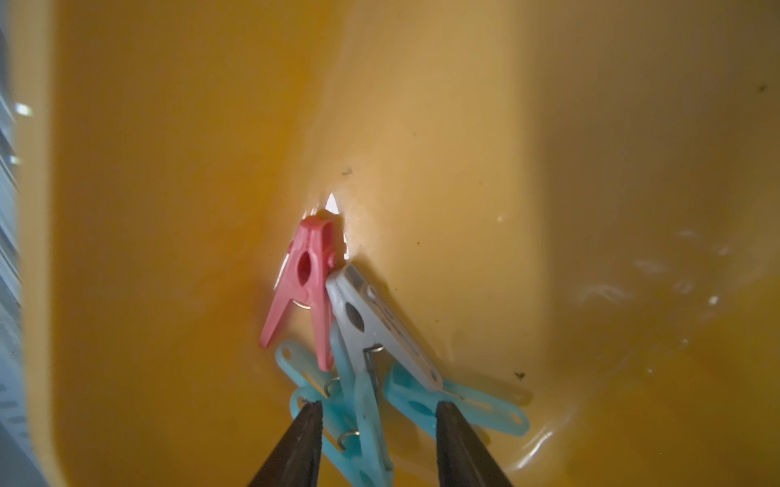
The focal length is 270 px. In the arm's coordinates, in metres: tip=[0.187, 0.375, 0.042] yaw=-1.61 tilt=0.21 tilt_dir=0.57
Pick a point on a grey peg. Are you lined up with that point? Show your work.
Grey peg: at (367, 321)
Where the gripper would land: (383, 388)
Error right in the image ~ -0.006 m
Error up in the image ~ 0.027 m
Image right, in the arm's axes = (cos(yaw), sin(yaw)) = (cos(-1.61), sin(-1.61)) = (-0.039, -0.999)
Image up, in the arm's axes = (-sin(yaw), cos(yaw)) = (0.999, -0.039)
Move = error right * image right + error up * image up = -0.006 * (-0.039, -0.999) + 0.027 * (0.999, -0.039) = (0.027, 0.005) m
Target = tip + move = (0.187, 0.375) + (0.027, 0.005) = (0.214, 0.380) m
Length of the move = sqrt(0.027**2 + 0.005**2) = 0.027 m
Lined up (within 0.02 m)? 0.027 >= 0.02, so no
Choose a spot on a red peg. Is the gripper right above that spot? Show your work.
Red peg: at (306, 274)
Where the gripper would land: (383, 388)
Error right in the image ~ -0.030 m
Error up in the image ~ 0.041 m
Image right, in the arm's axes = (cos(yaw), sin(yaw)) = (cos(-1.61), sin(-1.61)) = (-0.039, -0.999)
Image up, in the arm's axes = (-sin(yaw), cos(yaw)) = (0.999, -0.039)
Move = error right * image right + error up * image up = -0.030 * (-0.039, -0.999) + 0.041 * (0.999, -0.039) = (0.042, 0.028) m
Target = tip + move = (0.187, 0.375) + (0.042, 0.028) = (0.229, 0.403) m
Length of the move = sqrt(0.042**2 + 0.028**2) = 0.050 m
Lined up (within 0.02 m)? 0.050 >= 0.02, so no
